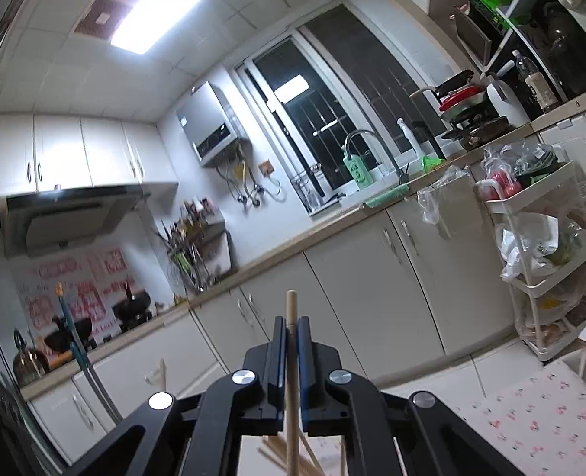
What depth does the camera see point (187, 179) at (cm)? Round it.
About 196 centimetres.

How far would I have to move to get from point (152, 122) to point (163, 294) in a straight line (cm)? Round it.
About 151 centimetres.

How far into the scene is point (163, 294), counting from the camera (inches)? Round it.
About 74 inches.

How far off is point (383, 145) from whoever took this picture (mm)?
About 1427 millimetres.

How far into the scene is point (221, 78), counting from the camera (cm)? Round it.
About 176 centimetres.

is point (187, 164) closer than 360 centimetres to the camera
Yes.

